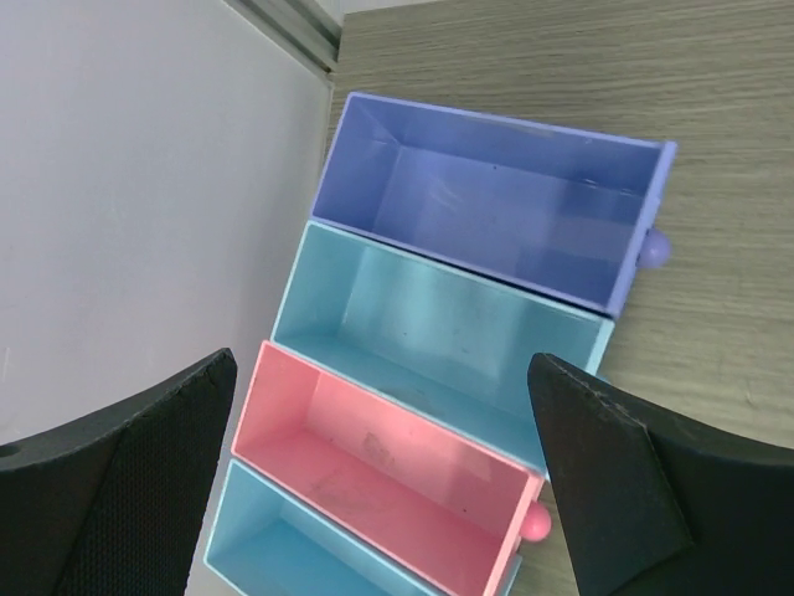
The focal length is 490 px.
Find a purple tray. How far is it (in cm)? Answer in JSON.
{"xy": [541, 207], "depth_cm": 28.9}
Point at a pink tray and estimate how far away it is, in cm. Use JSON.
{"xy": [431, 497], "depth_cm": 31.0}
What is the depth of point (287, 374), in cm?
31.1
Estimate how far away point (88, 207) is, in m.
0.232
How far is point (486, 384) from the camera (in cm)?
29.9
